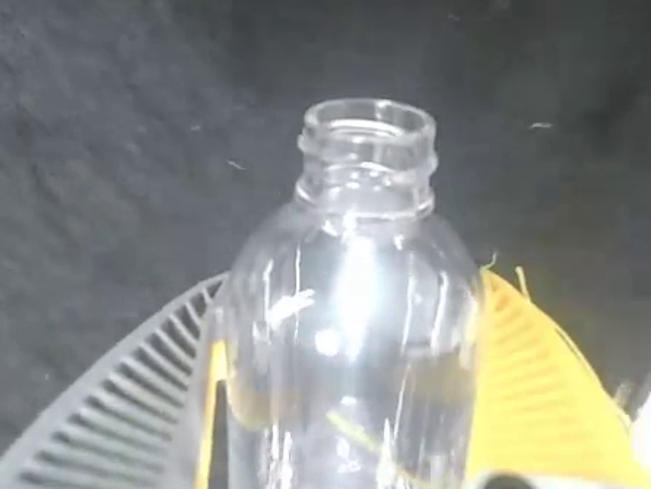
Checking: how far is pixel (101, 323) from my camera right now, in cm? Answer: 18.2
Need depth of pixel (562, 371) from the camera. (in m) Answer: 0.103
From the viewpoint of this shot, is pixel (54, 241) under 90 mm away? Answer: no
